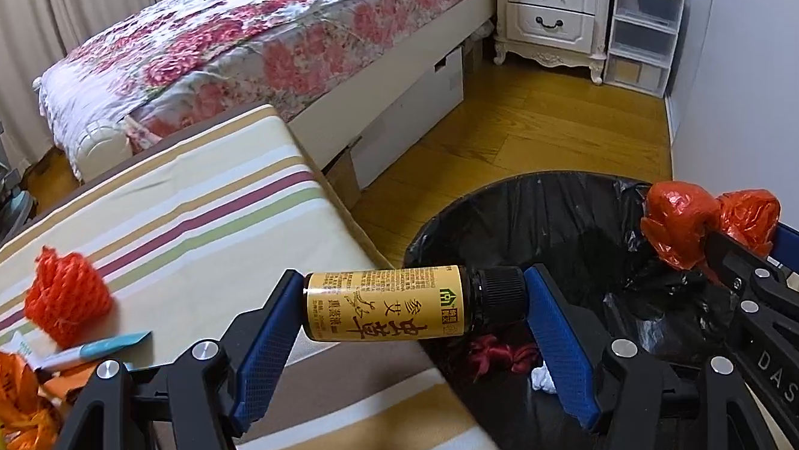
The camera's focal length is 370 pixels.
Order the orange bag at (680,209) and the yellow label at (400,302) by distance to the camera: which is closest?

the yellow label

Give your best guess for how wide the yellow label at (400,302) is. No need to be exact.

22 mm

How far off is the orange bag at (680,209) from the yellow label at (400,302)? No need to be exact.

131 mm

